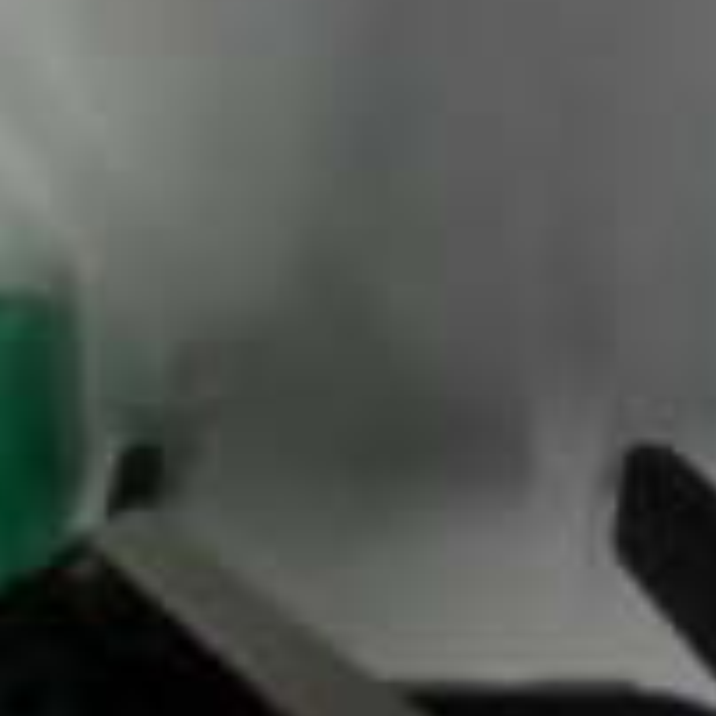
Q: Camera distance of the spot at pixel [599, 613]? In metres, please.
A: 0.175
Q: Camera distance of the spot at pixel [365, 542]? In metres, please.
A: 0.164
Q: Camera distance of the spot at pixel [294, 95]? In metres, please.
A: 0.141
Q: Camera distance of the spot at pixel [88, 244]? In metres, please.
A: 0.142
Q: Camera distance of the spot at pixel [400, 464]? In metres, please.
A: 0.161
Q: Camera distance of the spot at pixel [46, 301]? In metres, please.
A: 0.143
